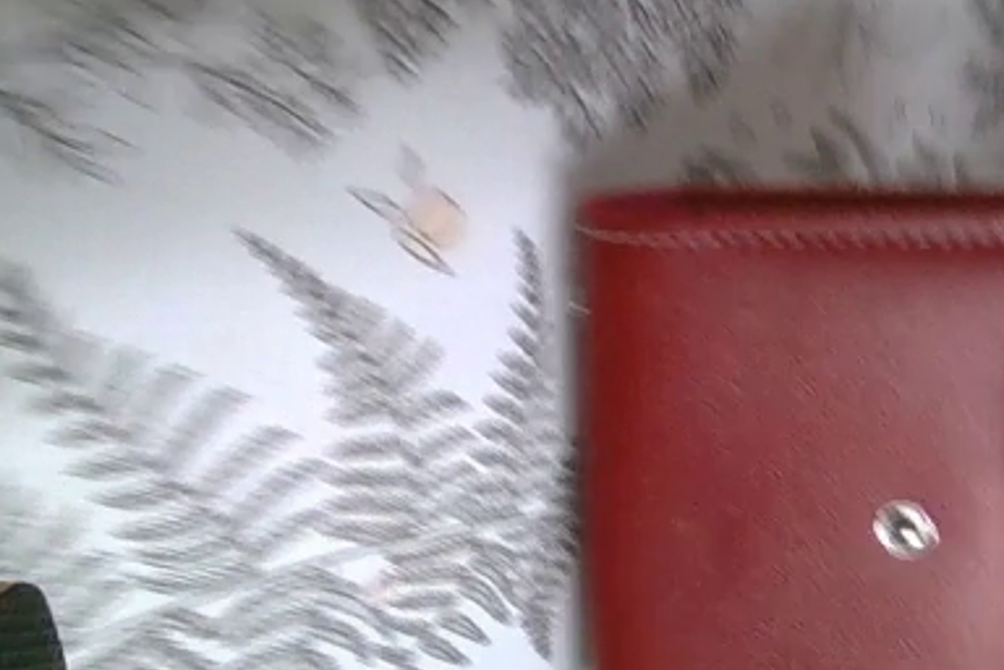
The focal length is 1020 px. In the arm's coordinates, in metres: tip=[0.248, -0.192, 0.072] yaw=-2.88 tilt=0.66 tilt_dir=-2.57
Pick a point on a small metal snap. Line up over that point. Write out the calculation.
Small metal snap: pixel (903, 529)
Where the gripper would land: (290, 414)
Offset right in the image ≈ 0.083 m
Offset up in the image ≈ -0.029 m
Image right, in the arm's axes = (cos(yaw), sin(yaw)) = (cos(-2.88), sin(-2.88)) = (-0.966, -0.259)
Image up, in the arm's axes = (-sin(yaw), cos(yaw)) = (0.259, -0.966)
Move = offset right × image right + offset up × image up = 0.083 × (-0.966, -0.259) + (-0.029) × (0.259, -0.966) = (-0.088, 0.007) m
New position = tip + move = (0.248, -0.192) + (-0.088, 0.007) = (0.160, -0.185) m
Distance to move = √((-0.088)² + 0.007²) = 0.088 m
Already lined up (within 0.02 m)? 0.088 ≥ 0.02, so no
